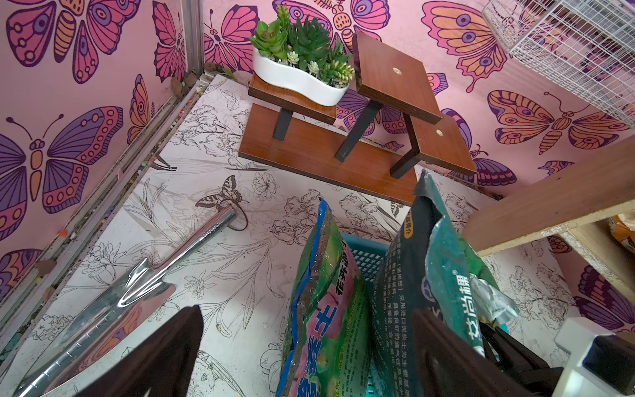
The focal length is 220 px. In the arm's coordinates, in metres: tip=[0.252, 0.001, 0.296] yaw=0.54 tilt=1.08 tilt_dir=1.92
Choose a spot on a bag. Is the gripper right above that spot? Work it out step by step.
Bag: pixel (325, 349)
Spot straight below the gripper: (242, 340)
Offset right in the image ≈ 0.066 m
Offset up in the image ≈ -0.010 m
Image right, in the arm's axes = (cos(yaw), sin(yaw)) = (cos(0.54), sin(0.54)) = (0.858, 0.514)
Image up, in the arm's axes = (-sin(yaw), cos(yaw)) = (-0.514, 0.858)
Move = offset right * image right + offset up * image up = 0.066 * (0.858, 0.514) + (-0.010) * (-0.514, 0.858) = (0.062, 0.025) m
Target = tip + move = (0.252, 0.001) + (0.062, 0.025) = (0.314, 0.026) m
Length of the move = sqrt(0.062^2 + 0.025^2) = 0.067 m
Lined up (within 0.02 m)? 0.067 >= 0.02, so no
